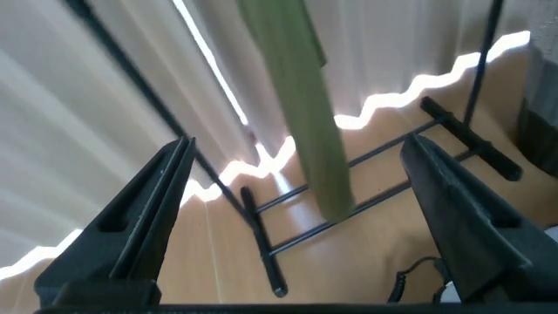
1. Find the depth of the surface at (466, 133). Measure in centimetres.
~90.5 centimeters
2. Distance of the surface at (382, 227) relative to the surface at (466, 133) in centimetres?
~41.0 centimeters
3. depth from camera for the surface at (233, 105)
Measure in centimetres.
~91.2 centimeters
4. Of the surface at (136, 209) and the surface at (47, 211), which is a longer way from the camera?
the surface at (47, 211)
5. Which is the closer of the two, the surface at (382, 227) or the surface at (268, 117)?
the surface at (382, 227)
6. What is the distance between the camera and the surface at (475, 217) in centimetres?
~10.8 centimeters
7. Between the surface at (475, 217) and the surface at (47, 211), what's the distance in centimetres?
~127.6 centimeters
